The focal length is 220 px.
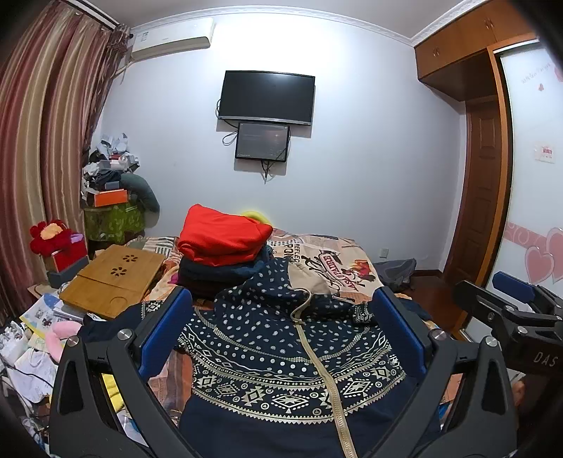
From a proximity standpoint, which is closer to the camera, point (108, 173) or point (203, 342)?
point (203, 342)

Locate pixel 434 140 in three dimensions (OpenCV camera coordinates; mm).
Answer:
(1430, -803, 1535)

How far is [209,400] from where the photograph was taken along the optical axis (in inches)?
9.07

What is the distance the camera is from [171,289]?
60.8 cm

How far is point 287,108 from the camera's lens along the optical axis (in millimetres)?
1431

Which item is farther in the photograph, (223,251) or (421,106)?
(421,106)

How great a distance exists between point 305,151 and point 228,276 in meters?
1.320

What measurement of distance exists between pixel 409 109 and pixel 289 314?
1931 mm

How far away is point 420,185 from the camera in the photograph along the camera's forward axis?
1.655 meters

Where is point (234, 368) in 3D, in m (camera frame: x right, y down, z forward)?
(-0.083, 0.248, 0.311)

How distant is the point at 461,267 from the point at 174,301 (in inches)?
92.50

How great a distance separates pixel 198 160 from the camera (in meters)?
1.587

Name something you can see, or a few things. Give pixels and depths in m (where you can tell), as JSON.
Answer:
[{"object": "bed", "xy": [338, 261], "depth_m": 0.923}, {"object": "hood", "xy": [278, 282], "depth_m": 0.517}, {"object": "TV", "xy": [265, 97], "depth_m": 1.404}, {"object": "wooden tray", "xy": [113, 278], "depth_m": 0.629}, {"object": "door", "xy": [481, 190]}, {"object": "hoodie", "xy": [281, 338], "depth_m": 0.395}]

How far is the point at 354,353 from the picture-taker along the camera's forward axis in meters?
0.328

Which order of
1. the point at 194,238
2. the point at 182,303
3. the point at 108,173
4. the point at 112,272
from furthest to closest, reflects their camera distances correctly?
the point at 108,173, the point at 112,272, the point at 194,238, the point at 182,303

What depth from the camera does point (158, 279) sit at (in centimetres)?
82.3

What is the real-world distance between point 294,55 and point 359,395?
1971 millimetres

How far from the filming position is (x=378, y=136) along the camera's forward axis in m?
1.543
